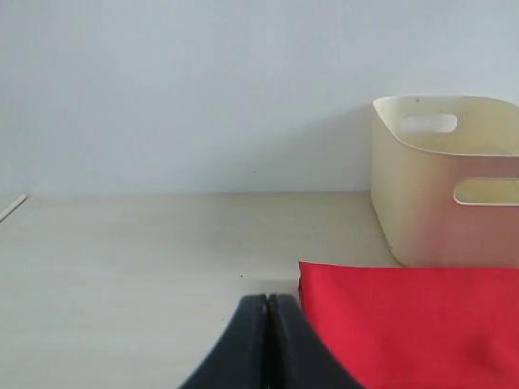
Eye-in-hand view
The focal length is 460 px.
- How far sideways must you move the gripper to be aligned with the cream bin at 463,178 in cm? Digits only. Use signs: + is right.
= +19.1
- how far do I still have to push forward to be even with the cream bin at 463,178
[cm] Digits only.
= 32.9
